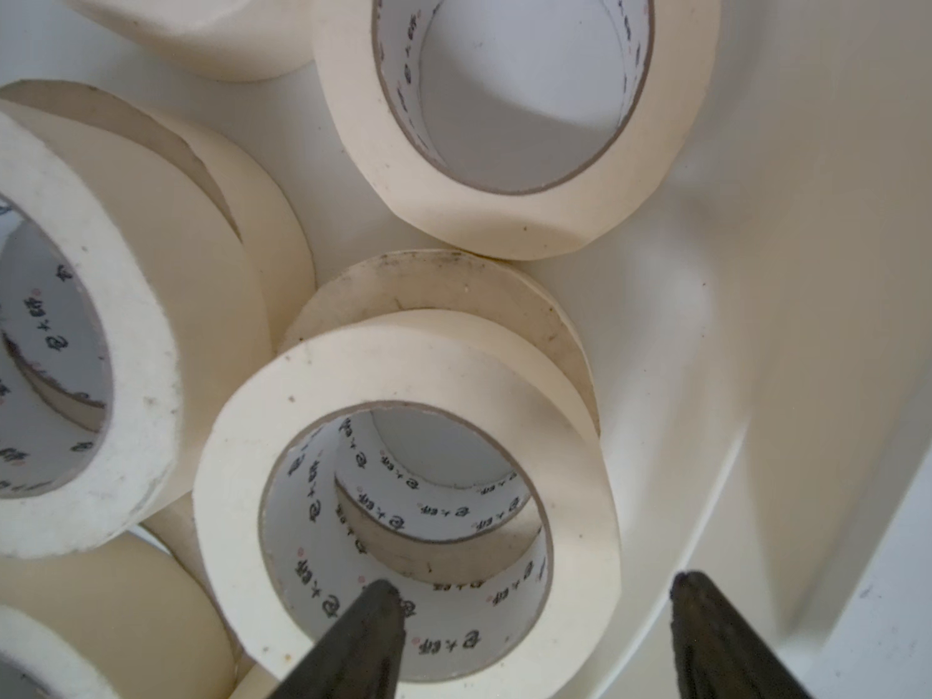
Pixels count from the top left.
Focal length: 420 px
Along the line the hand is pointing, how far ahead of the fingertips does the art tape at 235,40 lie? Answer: ~93 mm
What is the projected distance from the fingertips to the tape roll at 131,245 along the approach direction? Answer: ~36 mm
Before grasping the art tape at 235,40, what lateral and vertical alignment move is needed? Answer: 90 mm to the left / 114 mm up
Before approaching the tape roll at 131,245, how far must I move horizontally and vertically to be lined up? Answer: 94 mm to the left / 68 mm up
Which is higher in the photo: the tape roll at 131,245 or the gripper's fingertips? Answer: the tape roll at 131,245
